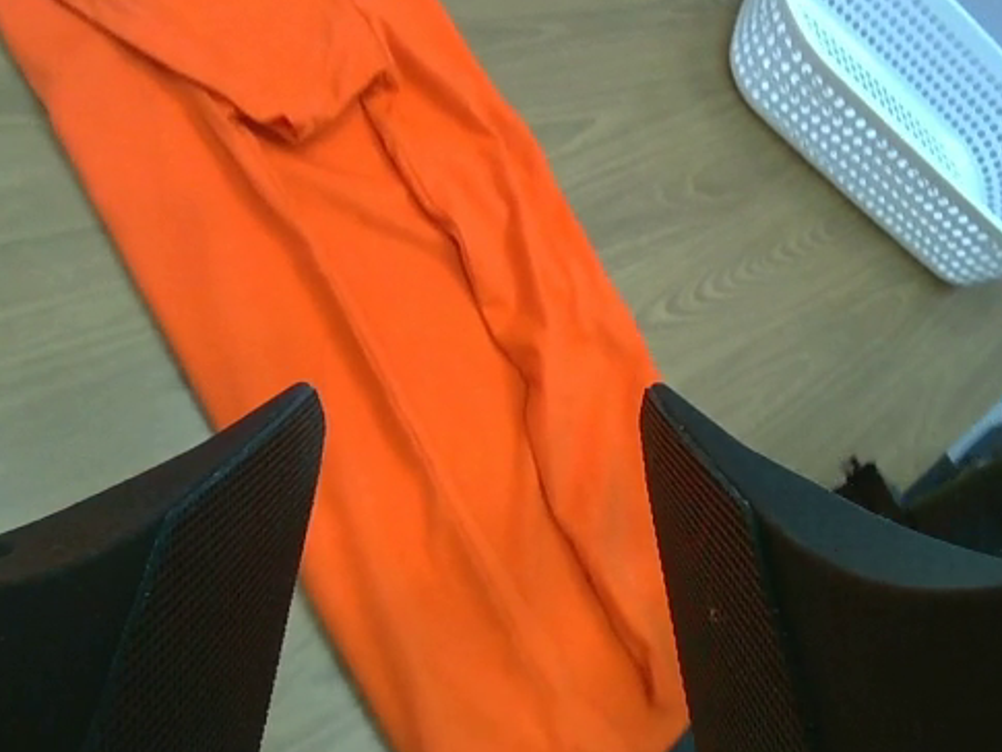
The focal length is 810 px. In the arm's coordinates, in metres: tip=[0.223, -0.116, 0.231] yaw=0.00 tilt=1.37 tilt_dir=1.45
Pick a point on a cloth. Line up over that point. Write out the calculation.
Cloth: at (331, 213)
Going straight down, the gripper lands at: (218, 551)
Gap right in the picture ≈ 0.031 m
Gap up in the picture ≈ 0.165 m
Picture right, in the arm's axes = (cos(yaw), sin(yaw)) = (cos(0.00), sin(0.00)) = (1.000, 0.000)
Picture up, in the arm's axes = (-sin(yaw), cos(yaw)) = (0.000, 1.000)
Move = gap right × picture right + gap up × picture up = 0.031 × (1.000, 0.000) + 0.165 × (0.000, 1.000) = (0.031, 0.165) m
New position = tip + move = (0.223, -0.116) + (0.031, 0.165) = (0.254, 0.049) m
Distance to move = √(0.031² + 0.165²) = 0.168 m
Lined up before moving (within 0.02 m)? 0.168 ≥ 0.02, so no
